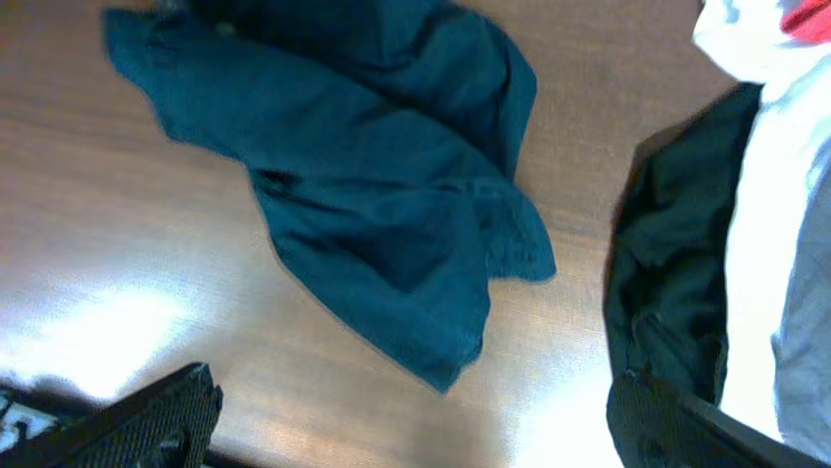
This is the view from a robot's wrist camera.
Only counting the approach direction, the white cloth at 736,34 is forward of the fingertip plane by 12.8 inches.
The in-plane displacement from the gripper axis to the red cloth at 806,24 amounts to 12.4 inches right and 3.3 inches up.
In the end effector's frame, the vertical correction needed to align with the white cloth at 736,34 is 3.0 inches up.
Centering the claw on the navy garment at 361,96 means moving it 1.7 inches left and 1.2 inches up.
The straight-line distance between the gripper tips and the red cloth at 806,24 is 17.7 inches.
